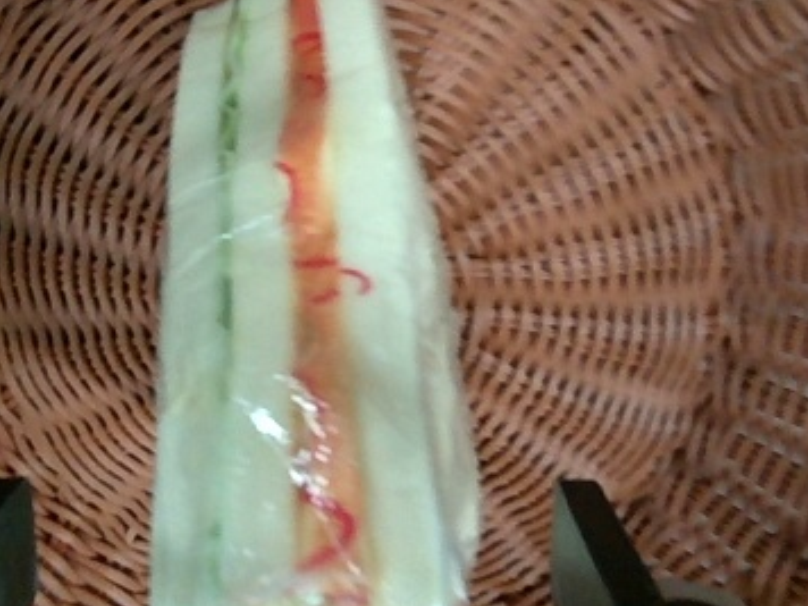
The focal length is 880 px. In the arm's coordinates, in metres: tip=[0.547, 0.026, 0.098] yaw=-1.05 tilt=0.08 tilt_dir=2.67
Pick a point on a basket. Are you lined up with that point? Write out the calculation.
Basket: pixel (725, 107)
Going straight down, the gripper lands at: (301, 491)
Offset right in the image ~ 0.099 m
Offset up in the image ~ 0.063 m
Image right, in the arm's axes = (cos(yaw), sin(yaw)) = (cos(-1.05), sin(-1.05)) = (0.498, -0.867)
Image up, in the arm's axes = (-sin(yaw), cos(yaw)) = (0.867, 0.498)
Move = offset right * image right + offset up * image up = 0.099 * (0.498, -0.867) + 0.063 * (0.867, 0.498) = (0.104, -0.054) m
Target = tip + move = (0.547, 0.026) + (0.104, -0.054) = (0.651, -0.028) m
Distance to move = sqrt(0.104**2 + (-0.054)**2) = 0.117 m
Lined up (within 0.02 m)? 0.117 >= 0.02, so no
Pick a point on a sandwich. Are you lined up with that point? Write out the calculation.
Sandwich: pixel (305, 380)
Going straight down, the gripper lands at: (301, 491)
Offset right in the image ~ 0.001 m
Offset up in the image ~ 0.025 m
Image right, in the arm's axes = (cos(yaw), sin(yaw)) = (cos(-1.05), sin(-1.05)) = (0.498, -0.867)
Image up, in the arm's axes = (-sin(yaw), cos(yaw)) = (0.867, 0.498)
Move = offset right * image right + offset up * image up = 0.001 * (0.498, -0.867) + 0.025 * (0.867, 0.498) = (0.022, 0.012) m
Target = tip + move = (0.547, 0.026) + (0.022, 0.012) = (0.569, 0.038) m
Distance to move = sqrt(0.022**2 + 0.012**2) = 0.025 m
Lined up (within 0.02 m)? 0.025 >= 0.02, so no
